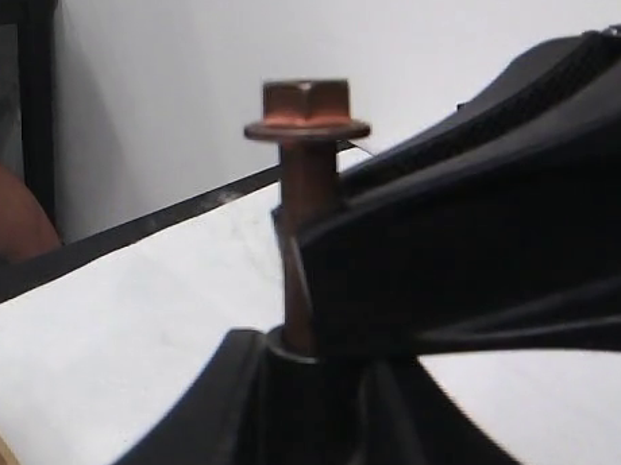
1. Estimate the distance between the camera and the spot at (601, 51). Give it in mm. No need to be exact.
127 millimeters.
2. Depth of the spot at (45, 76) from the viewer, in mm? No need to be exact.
1459 millimeters.
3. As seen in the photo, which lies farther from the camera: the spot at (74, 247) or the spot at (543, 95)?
The spot at (74, 247).
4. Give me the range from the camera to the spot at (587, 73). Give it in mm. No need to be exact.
127 millimeters.
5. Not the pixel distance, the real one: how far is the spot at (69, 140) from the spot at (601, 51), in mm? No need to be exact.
1557 millimeters.
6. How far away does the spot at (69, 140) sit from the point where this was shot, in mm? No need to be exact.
1546 millimeters.
